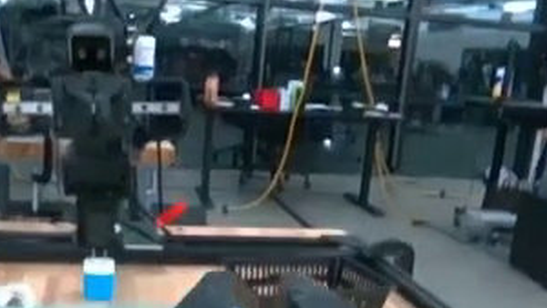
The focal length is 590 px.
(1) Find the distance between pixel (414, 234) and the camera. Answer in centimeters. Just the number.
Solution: 408.0
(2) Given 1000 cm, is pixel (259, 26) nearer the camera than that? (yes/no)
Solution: yes
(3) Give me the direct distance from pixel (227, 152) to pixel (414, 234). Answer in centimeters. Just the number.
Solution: 148.0
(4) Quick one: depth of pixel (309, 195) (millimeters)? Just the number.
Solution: 4671
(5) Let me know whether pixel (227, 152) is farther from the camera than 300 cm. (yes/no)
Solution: yes
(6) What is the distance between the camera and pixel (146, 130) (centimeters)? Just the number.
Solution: 60.0
